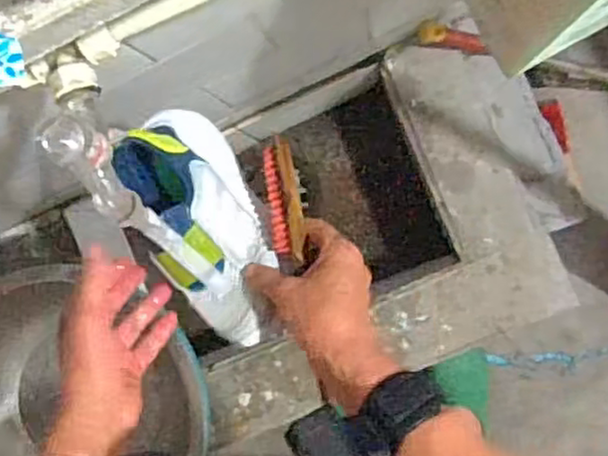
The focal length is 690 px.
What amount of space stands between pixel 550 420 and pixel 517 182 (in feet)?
1.536

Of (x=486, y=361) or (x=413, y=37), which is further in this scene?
(x=486, y=361)

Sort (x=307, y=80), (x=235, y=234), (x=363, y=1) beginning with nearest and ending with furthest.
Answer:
(x=235, y=234)
(x=363, y=1)
(x=307, y=80)

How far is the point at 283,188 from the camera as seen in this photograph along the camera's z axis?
538 millimetres

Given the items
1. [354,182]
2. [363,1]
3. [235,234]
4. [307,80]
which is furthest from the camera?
[354,182]

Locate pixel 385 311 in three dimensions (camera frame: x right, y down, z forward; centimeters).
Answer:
(11.4, 11.7, 97.0)

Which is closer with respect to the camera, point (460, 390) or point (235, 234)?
point (235, 234)

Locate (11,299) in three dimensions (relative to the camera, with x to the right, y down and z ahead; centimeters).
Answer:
(-40.4, 9.9, 94.3)

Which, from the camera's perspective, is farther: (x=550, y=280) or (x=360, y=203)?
(x=360, y=203)

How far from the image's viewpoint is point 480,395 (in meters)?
1.167

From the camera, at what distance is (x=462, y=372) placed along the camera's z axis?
1.177m

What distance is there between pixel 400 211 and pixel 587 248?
0.328 meters

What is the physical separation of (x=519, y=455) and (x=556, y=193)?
49.0cm

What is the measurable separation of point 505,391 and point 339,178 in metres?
0.460

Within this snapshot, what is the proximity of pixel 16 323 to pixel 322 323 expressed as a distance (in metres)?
0.631

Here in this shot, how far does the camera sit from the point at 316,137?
3.841 feet

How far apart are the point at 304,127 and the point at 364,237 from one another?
21.5 cm

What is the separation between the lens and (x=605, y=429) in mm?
1180

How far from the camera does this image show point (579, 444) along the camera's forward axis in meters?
1.183

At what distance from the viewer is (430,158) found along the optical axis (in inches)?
37.87

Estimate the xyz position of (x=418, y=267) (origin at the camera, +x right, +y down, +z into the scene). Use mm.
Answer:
(188, 64, 1147)

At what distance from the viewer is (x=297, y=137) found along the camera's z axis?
1170mm

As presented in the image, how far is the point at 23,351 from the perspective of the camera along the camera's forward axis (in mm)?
948
